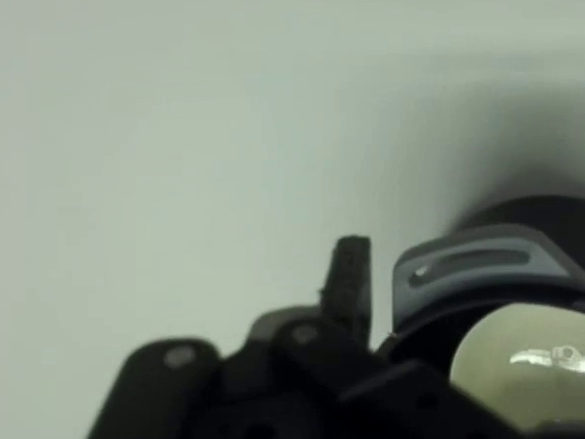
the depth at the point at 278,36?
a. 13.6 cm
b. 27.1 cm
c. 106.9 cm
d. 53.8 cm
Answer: b
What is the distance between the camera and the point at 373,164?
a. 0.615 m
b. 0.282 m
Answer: b
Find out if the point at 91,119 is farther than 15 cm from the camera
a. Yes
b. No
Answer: a
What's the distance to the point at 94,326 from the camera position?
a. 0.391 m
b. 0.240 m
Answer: a
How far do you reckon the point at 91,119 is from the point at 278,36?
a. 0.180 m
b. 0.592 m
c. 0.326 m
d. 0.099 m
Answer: d
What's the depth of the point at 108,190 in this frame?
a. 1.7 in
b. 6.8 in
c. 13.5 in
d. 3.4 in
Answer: c
